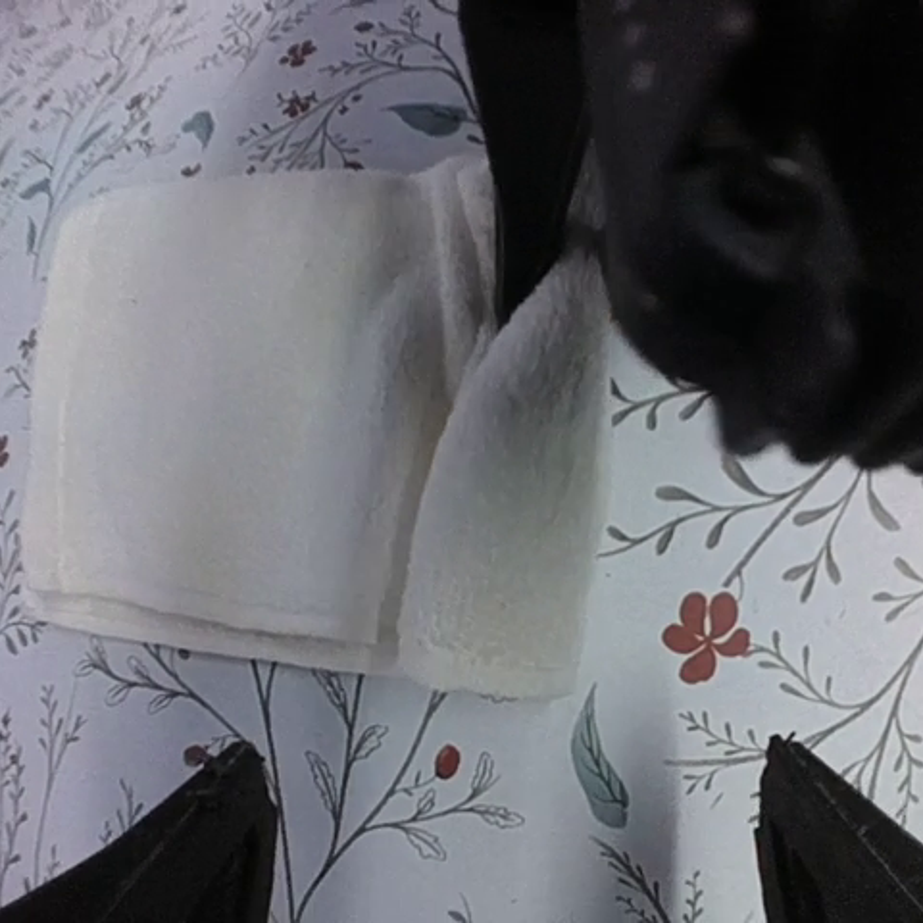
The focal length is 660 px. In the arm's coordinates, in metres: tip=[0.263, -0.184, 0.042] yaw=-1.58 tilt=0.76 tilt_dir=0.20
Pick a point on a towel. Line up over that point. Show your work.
Towel: pixel (299, 460)
Spot straight below the gripper: (553, 745)
Offset right in the image ≈ -0.065 m
Offset up in the image ≈ 0.068 m
Image right, in the arm's axes = (cos(yaw), sin(yaw)) = (cos(-1.58), sin(-1.58)) = (-0.009, -1.000)
Image up, in the arm's axes = (-sin(yaw), cos(yaw)) = (1.000, -0.009)
Move = offset right × image right + offset up × image up = -0.065 × (-0.009, -1.000) + 0.068 × (1.000, -0.009) = (0.069, 0.064) m
Goal = tip + move = (0.263, -0.184) + (0.069, 0.064) = (0.332, -0.120) m
Distance to move = √(0.069² + 0.064²) = 0.094 m
Lined up already (within 0.02 m)? 0.094 ≥ 0.02, so no
